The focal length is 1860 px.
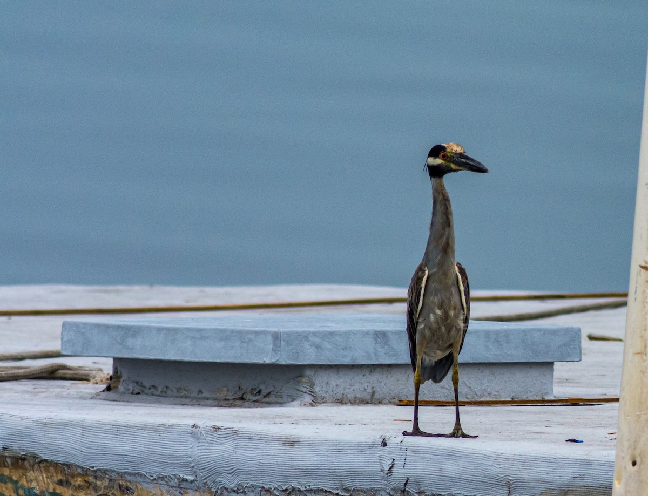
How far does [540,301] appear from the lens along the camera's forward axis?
92.9 feet

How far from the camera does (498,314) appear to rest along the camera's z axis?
23687 millimetres

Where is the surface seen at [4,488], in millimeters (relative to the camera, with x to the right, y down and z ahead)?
(-1570, 1182, 9125)

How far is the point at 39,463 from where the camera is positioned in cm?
882

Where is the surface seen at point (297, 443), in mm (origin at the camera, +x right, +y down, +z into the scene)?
(-107, 798, 7590)

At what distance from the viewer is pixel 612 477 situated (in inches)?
254

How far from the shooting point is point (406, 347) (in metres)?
10.4

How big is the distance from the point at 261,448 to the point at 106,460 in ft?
3.20

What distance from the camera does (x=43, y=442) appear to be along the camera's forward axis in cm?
870

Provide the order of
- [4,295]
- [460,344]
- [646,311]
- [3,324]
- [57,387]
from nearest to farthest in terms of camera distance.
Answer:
[646,311]
[460,344]
[57,387]
[3,324]
[4,295]

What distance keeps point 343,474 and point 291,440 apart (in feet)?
1.14

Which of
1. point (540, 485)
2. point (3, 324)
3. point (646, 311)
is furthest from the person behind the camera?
point (3, 324)

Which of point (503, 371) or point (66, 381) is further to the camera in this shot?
point (66, 381)

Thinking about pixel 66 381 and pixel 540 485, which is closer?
pixel 540 485

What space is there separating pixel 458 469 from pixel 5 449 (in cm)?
281

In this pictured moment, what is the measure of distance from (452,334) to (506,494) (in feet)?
4.53

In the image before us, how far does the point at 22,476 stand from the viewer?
29.3 ft

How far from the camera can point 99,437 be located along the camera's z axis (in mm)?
8406

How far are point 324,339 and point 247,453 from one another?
8.18 ft

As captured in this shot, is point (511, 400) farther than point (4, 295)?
No

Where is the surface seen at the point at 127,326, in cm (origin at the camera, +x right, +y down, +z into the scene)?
(-114, 46, 1076)

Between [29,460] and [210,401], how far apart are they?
2.04 meters

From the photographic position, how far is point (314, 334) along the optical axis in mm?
10187
